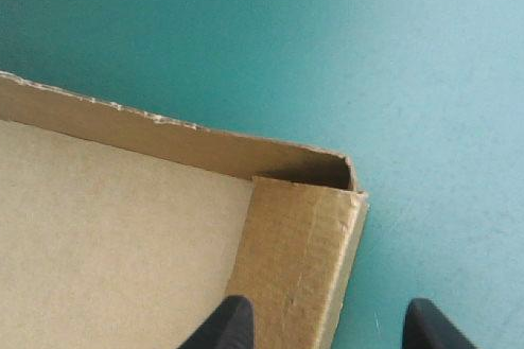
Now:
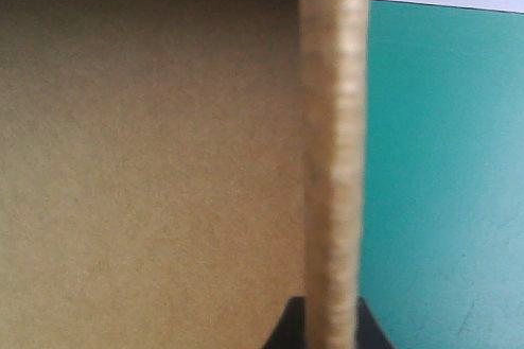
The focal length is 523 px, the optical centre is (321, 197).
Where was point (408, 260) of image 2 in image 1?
[195, 101]
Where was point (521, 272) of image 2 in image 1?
[325, 107]
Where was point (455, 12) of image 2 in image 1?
out of view
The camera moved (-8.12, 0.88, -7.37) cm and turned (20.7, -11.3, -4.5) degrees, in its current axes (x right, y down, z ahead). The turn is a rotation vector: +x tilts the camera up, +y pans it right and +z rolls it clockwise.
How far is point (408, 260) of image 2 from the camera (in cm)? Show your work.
Match in image 1: (195, 101)
Lens distortion: small
Without the rotation = (195, 101) rotated by (-20.7, 11.3, 4.5) degrees = (302, 287)
Disparity in x = 302 - 408 = -106 px
Pixels from centre = 302 - 321 = -19 px
Depth = (focal length * move right - pixels from centre * move ahead) / disparity = (523 * (-8.12) - (-19) * (-7.37)) / (-106) = (-4246.76 - 140.03) / (-106) = -4386.79 / (-106) = 41.4 cm
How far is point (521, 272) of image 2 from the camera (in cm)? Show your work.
Match in image 1: (325, 107)
Lens distortion: small
Without the rotation = (325, 107) rotated by (-20.7, 11.3, 4.5) degrees = (431, 303)
Disparity in x = 431 - 521 = -90 px
Pixels from centre = 431 - 321 = 110 px
Depth = (focal length * move right - pixels from centre * move ahead) / disparity = (523 * (-8.12) - 110 * (-7.37)) / (-90) = (-4246.76 - (-810.7)) / (-90) = -3436.06 / (-90) = 38.2 cm
